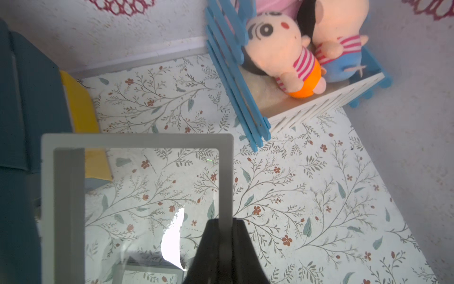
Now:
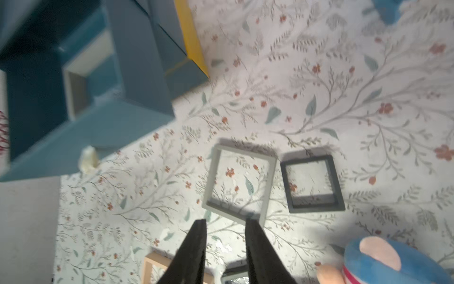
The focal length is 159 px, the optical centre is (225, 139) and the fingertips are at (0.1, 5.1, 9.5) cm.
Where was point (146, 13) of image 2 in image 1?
[22, 169]
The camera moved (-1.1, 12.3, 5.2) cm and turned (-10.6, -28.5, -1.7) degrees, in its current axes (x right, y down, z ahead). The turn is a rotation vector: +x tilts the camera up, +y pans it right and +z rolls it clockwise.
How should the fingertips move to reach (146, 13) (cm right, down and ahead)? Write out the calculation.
Same point in image 1: (22, 169)
Lens distortion: small, but non-square pixels can throw off triangulation
Estimated depth ≈ 18.7 cm
Right of the camera ≈ -9.3 cm
Down from the camera ≈ -13.8 cm
Offset = (right, down, depth) - fingertips = (-9.3, -13.8, 18.7) - (0.1, 5.1, 9.5) = (-9.4, -18.9, 9.2) cm
If I closed now, would that point be between the fingertips? no
